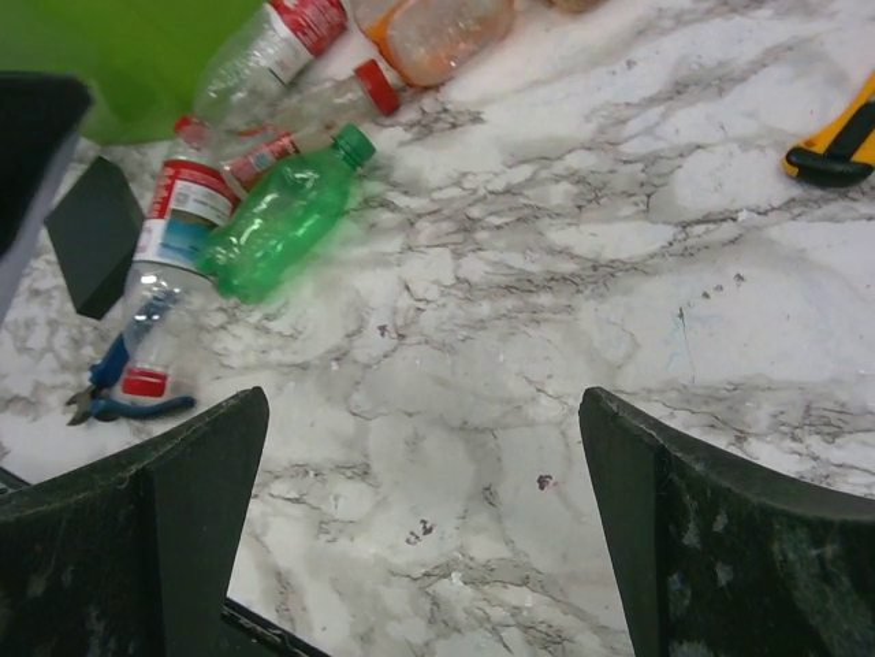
1. If the right side of the image is trimmed away right up to the gripper, is the red label seen at (317,21) removed?
no
2. To measure how far the red cap seen at (369,74) is from the gripper, holding the tape's zero end at the red cap seen at (369,74), which way would the tape run as seen from the camera, right or left?
right
